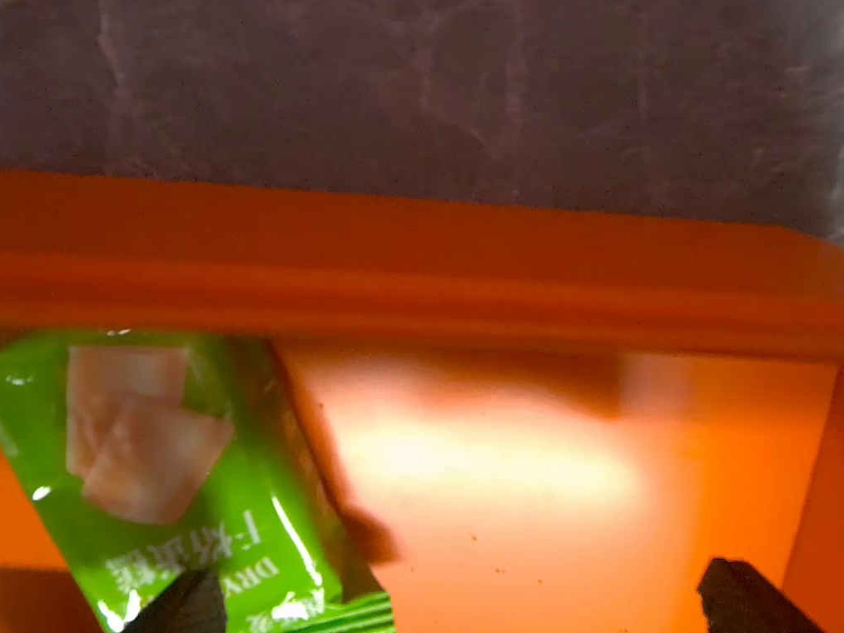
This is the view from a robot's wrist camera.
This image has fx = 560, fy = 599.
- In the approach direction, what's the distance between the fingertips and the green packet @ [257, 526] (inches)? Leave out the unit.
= 0.3
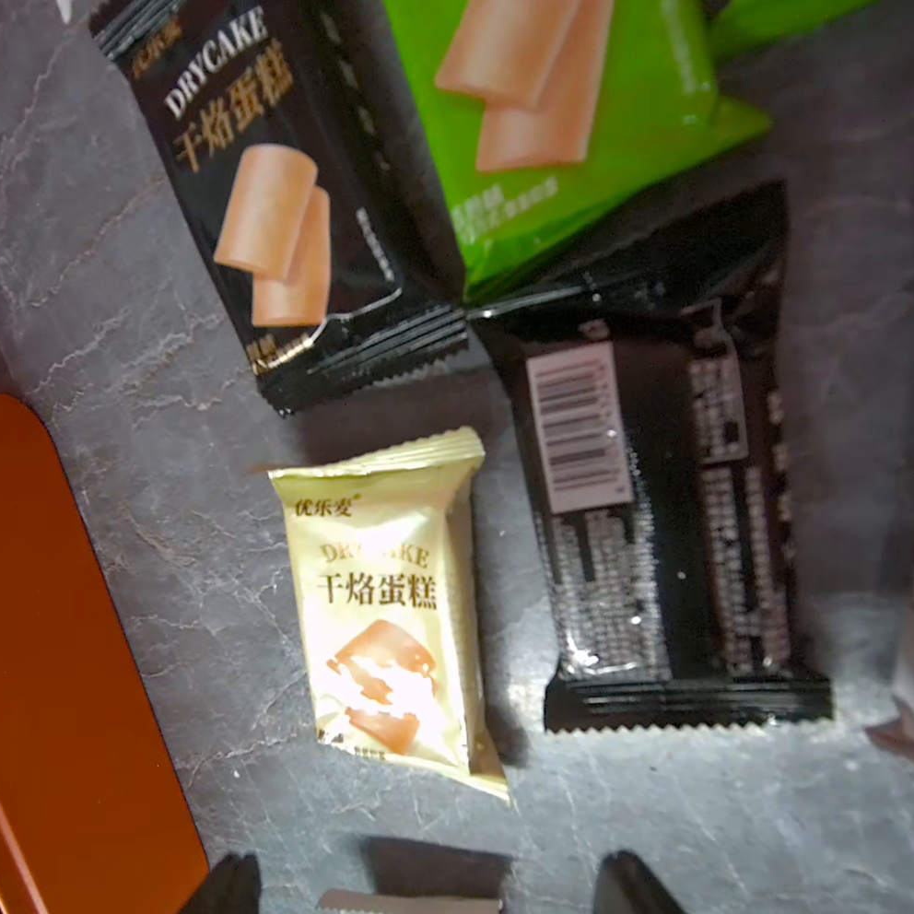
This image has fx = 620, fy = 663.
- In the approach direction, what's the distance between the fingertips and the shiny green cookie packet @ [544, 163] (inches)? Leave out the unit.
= 2.1
